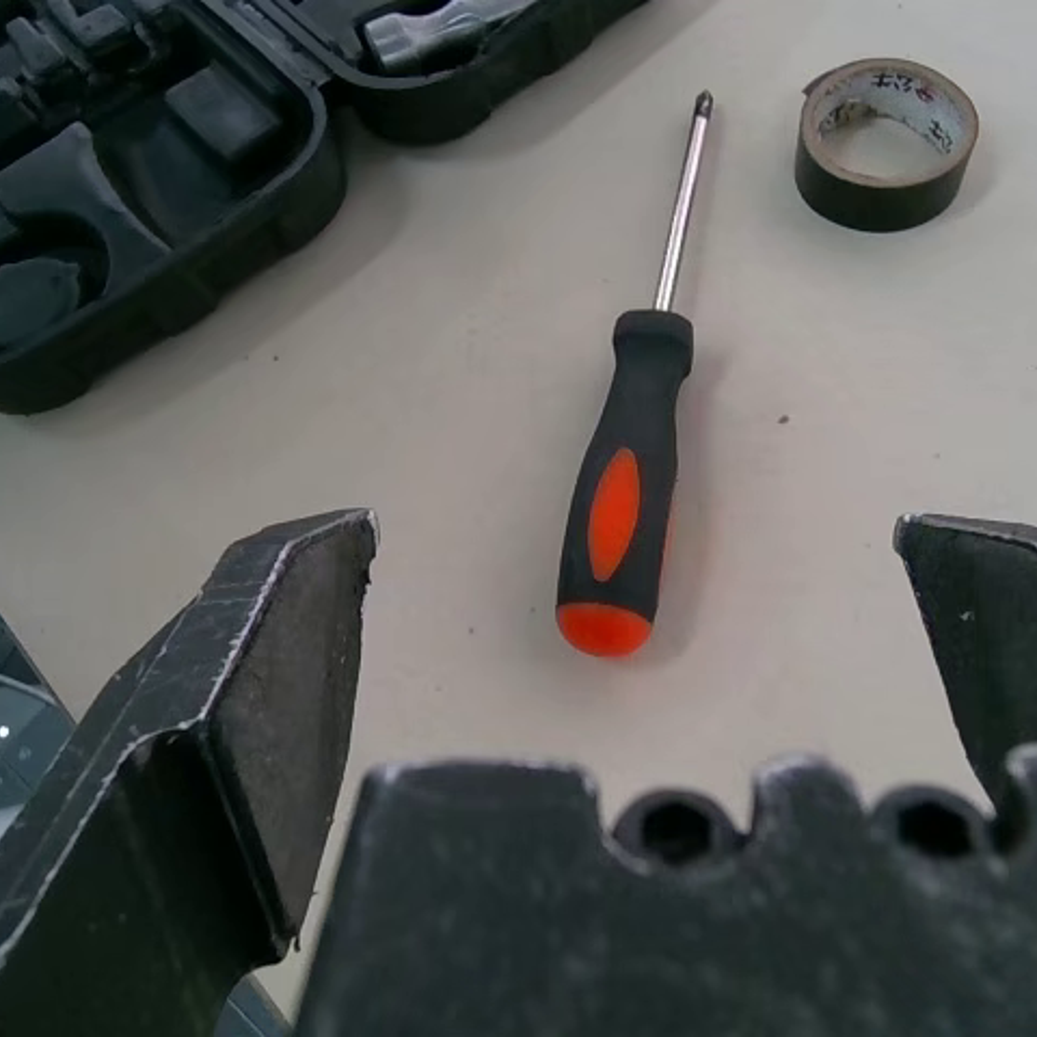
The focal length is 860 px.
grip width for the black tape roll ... 46 mm
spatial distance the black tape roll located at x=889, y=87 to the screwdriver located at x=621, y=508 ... 157 mm
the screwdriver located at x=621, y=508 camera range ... 196 mm
